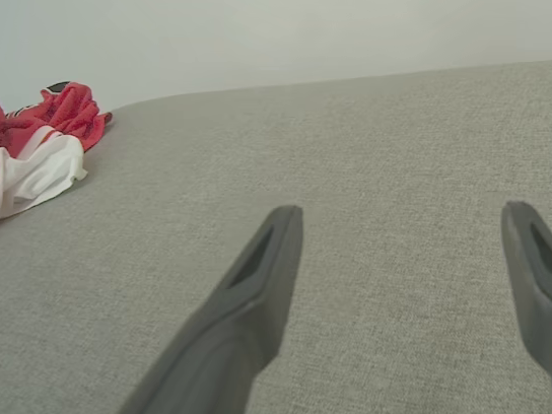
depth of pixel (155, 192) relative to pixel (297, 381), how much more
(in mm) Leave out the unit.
188
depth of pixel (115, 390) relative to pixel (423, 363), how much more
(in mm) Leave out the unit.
71
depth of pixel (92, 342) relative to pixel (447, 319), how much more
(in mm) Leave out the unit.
97
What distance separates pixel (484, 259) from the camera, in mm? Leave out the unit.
207
